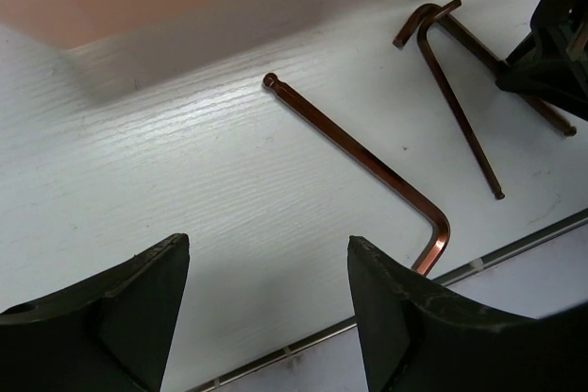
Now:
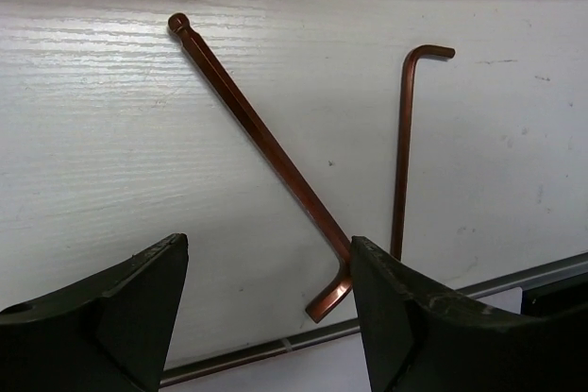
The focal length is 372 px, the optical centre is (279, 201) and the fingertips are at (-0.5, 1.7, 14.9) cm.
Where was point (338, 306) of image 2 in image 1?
[439, 260]
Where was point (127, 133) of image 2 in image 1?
[252, 165]
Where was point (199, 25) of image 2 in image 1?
[283, 76]
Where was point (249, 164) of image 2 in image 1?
[342, 166]
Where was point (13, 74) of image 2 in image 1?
[175, 147]
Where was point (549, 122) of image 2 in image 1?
out of view
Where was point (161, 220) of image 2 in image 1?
[289, 222]
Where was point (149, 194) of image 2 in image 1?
[277, 205]
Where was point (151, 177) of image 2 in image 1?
[275, 192]
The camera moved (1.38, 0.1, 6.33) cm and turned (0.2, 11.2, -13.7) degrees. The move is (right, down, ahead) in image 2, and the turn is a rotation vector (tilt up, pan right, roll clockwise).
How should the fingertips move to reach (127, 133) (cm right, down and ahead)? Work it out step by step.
Match in image 1: (252, 165)
Lens distortion: small
With the camera's turn undone = (252, 165) rotated by (-0.2, -11.2, 13.7) degrees = (187, 151)
Shift in x = 187 − 127 = 60 px
Pixels from centre = 187 − 279 = -92 px
Depth = (focal length × move right − pixels from centre × move ahead) ÷ shift = (372 × 1.38 − (-92) × 6.33) ÷ 60 = (513.36 − (-582.36)) ÷ 60 = 1095.72 ÷ 60 = 18.3 cm
Right of the camera = (x − centre x) × depth ÷ focal length = (127 − 279) × 18.3 ÷ 372 = -7.5 cm
Down from the camera = (y − centre y) × depth ÷ focal length = (133 − 201) × 18.3 ÷ 372 = -3.3 cm
Offset = (right, down, depth) − fingertips = (-7.5, -3.3, 18.3) − (-0.5, 1.7, 14.9) = (-7.0, -5.0, 3.4) cm
Between the fingers? no
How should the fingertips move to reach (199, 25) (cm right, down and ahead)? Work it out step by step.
Match in image 1: (283, 76)
Lens distortion: small
With the camera's turn undone = (283, 76) rotated by (-0.2, -11.2, 13.7) degrees = (240, 72)
Shift in y = 72 − 25 = 47 px
Pixels from centre = 72 − 201 = -129 px
Depth = (focal length × move down − pixels from centre × move ahead) ÷ shift = (372 × 0.1 − (-129) × 6.33) ÷ 47 = (37.2 − (-816.57)) ÷ 47 = 853.77 ÷ 47 = 18.2 cm
Right of the camera = (x − centre x) × depth ÷ focal length = (199 − 279) × 18.2 ÷ 372 = -3.9 cm
Down from the camera = (y − centre y) × depth ÷ focal length = (25 − 201) × 18.2 ÷ 372 = -8.6 cm
Offset = (right, down, depth) − fingertips = (-3.9, -8.6, 18.2) − (-0.5, 1.7, 14.9) = (-3.4, -10.3, 3.3) cm
Between the fingers? no
